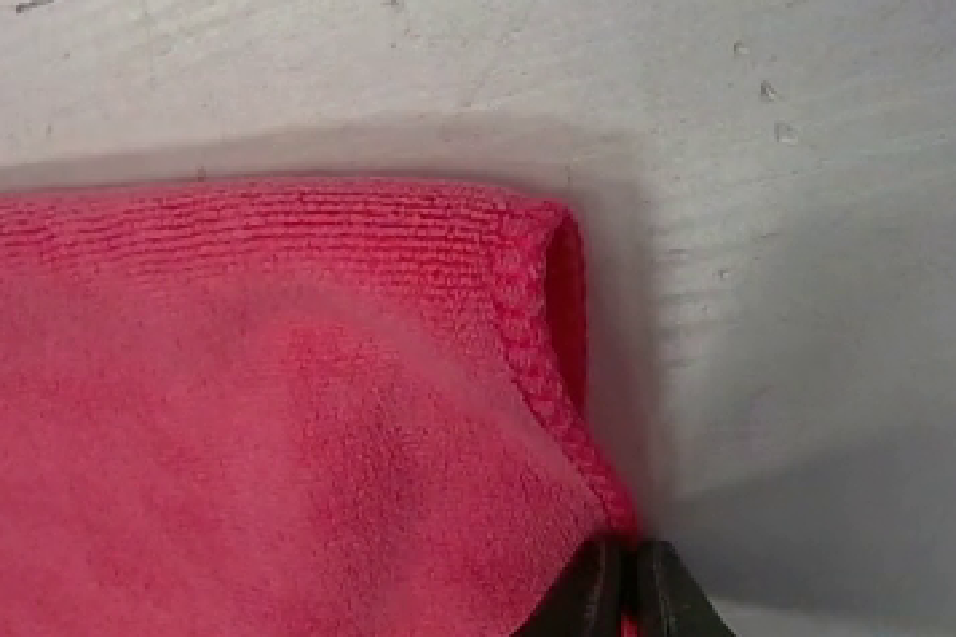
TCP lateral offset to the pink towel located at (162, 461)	left: 7.1 cm
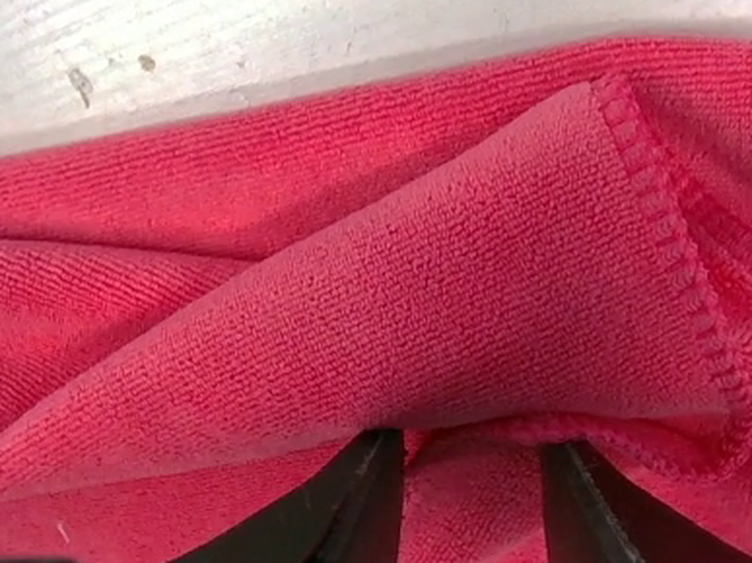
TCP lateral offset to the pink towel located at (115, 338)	left: 6.9 cm
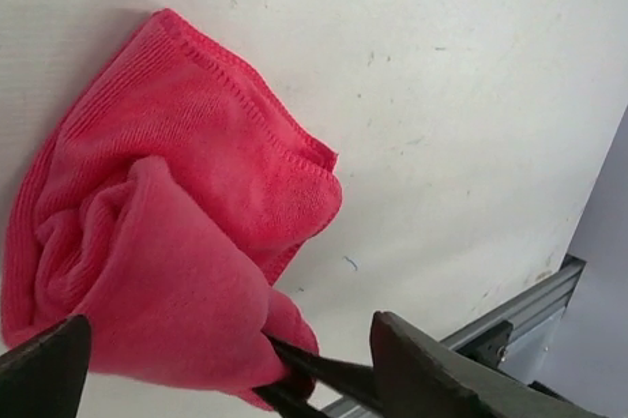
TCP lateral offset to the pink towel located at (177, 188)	left: 2.1 cm
